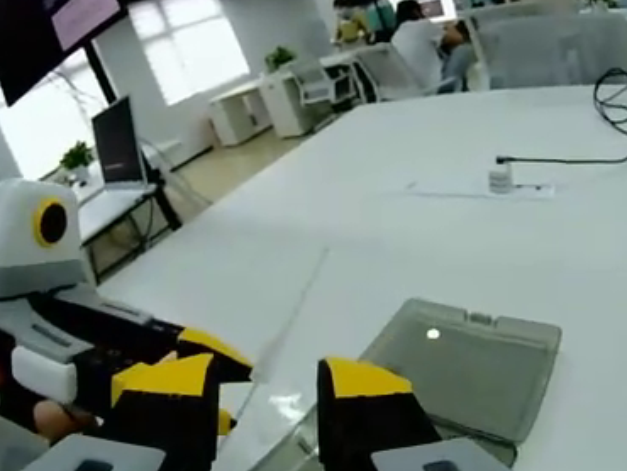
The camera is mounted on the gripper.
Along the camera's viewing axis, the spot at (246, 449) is 29.3 cm out.
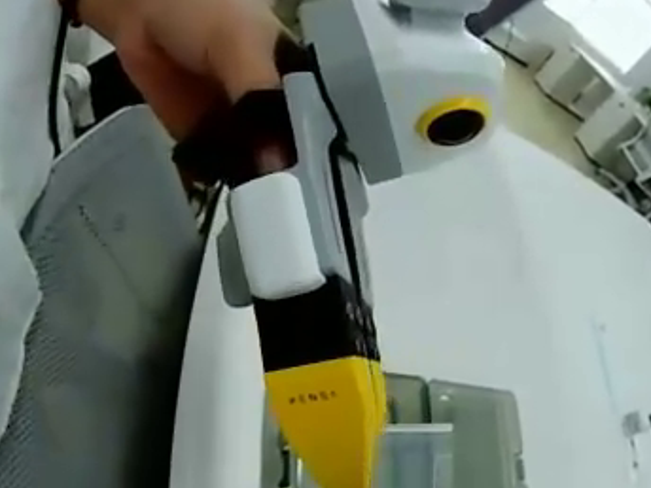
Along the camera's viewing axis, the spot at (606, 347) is 51.2 cm out.
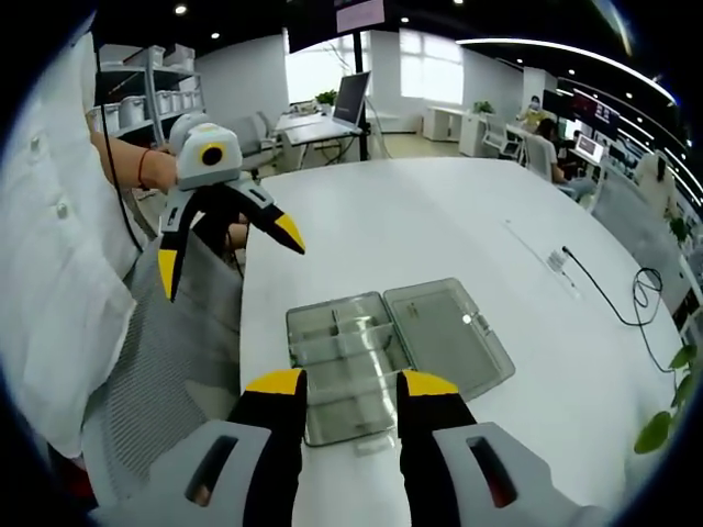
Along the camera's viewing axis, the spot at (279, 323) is 31.0 cm out.
